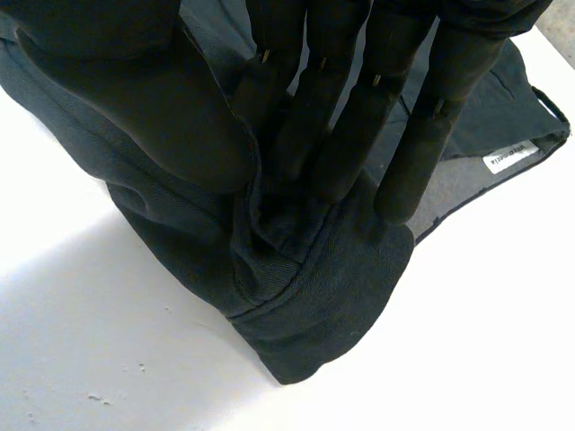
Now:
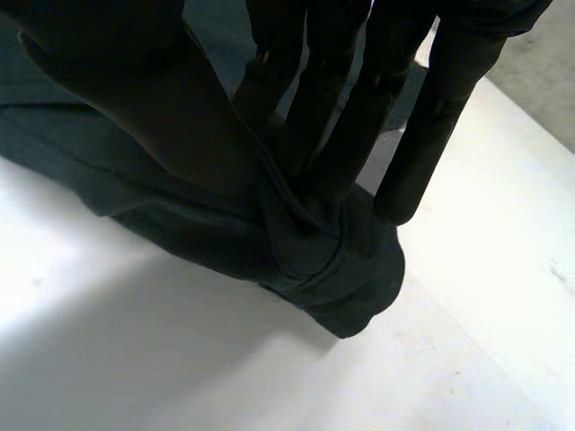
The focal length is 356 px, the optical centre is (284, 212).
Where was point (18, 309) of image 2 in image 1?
[45, 216]
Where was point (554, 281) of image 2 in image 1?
out of view
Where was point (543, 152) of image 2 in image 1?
out of view
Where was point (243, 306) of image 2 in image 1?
hidden
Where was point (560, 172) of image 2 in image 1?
out of view
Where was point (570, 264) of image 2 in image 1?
out of view
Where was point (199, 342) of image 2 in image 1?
hidden
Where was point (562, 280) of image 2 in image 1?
out of view
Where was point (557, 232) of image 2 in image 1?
out of view
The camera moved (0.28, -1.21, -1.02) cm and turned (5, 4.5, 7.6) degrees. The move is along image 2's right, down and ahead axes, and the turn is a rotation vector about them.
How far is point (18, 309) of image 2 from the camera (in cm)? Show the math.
In image 1: (45, 216)
Lens distortion: small
With the camera's turn undone = (45, 216) rotated by (-5, -4.5, -7.6) degrees = (5, 284)
Shift in y = 284 − 309 = -25 px
Pixels from centre = 284 − 212 = 72 px
Depth = (focal length × move down − pixels from centre × move ahead) / shift = (356 × (-1.21) − 72 × (-1.02)) / (-25) = (-430.76 − (-73.44)) / (-25) = -357.32 / (-25) = 14.3 cm
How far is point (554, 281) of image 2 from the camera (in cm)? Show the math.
In image 1: out of view, so can't triangulate
Estimated depth ≈ 32.2 cm
